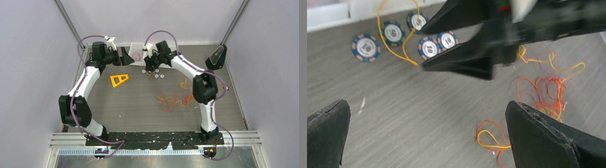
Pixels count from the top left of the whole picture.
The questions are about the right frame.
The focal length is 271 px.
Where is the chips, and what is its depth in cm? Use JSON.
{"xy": [366, 46], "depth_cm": 38.3}
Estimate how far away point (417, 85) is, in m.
0.415
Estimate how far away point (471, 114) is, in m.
0.457
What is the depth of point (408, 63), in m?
0.415
